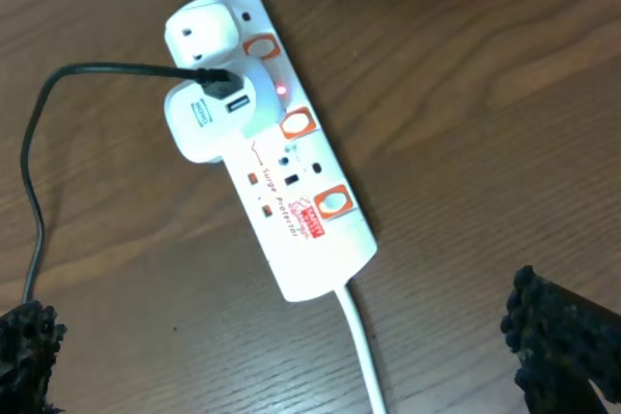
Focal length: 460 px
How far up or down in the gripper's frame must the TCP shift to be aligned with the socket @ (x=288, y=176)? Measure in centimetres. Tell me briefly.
Shift 5.6 centimetres down.
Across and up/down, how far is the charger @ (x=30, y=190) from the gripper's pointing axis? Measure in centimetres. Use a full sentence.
It's 17.9 centimetres to the left and 9.4 centimetres down in the gripper's frame.
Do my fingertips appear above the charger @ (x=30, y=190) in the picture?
No.
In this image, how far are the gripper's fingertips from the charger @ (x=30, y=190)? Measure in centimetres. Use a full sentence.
The distance from the fingertips to the charger @ (x=30, y=190) is 30.8 centimetres.
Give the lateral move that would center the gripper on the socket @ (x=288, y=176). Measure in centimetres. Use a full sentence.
Seen from the wrist camera, the socket @ (x=288, y=176) is offset from the fingertips by 1.5 centimetres to the right.
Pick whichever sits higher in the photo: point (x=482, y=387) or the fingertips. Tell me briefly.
In the photo, the fingertips appear higher than point (x=482, y=387).
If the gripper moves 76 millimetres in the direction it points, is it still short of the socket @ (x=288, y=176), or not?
yes
